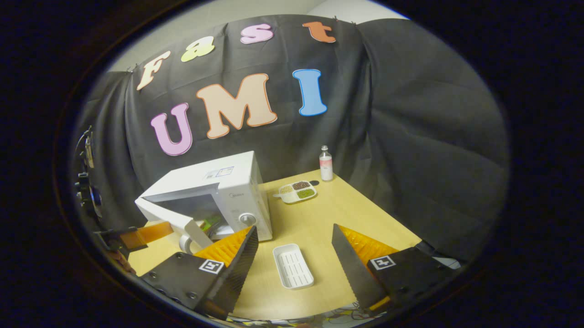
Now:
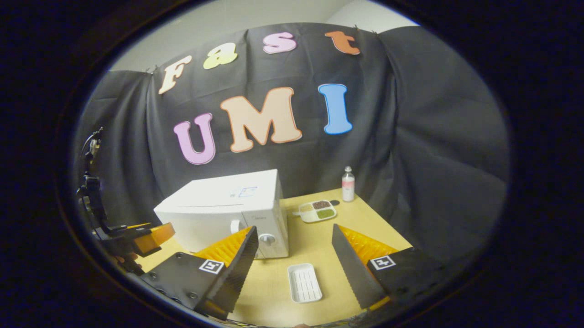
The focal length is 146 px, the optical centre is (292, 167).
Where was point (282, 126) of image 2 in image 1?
[257, 110]
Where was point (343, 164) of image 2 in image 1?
[319, 144]
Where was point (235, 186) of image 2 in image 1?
[212, 168]
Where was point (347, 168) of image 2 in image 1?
[324, 147]
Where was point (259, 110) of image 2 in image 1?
[234, 96]
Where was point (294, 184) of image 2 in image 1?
[272, 167]
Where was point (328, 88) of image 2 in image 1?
[302, 73]
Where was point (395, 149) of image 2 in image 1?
[371, 130]
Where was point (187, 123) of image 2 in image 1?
[164, 114]
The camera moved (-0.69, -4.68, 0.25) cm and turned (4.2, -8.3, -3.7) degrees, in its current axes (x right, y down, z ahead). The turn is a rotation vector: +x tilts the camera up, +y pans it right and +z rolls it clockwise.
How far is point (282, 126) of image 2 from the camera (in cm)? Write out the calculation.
Same point in image 1: (257, 110)
Lens distortion: too large to triangulate
Depth ≈ 67.5 cm
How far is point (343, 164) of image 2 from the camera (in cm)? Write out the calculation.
Same point in image 1: (319, 144)
Lens distortion: small
With the camera's turn undone = (319, 144) rotated by (-4.2, 8.3, 3.7) degrees = (342, 157)
Disparity in y = 157 - 164 = -7 px, too small to triangulate
Depth ≈ 76.2 cm
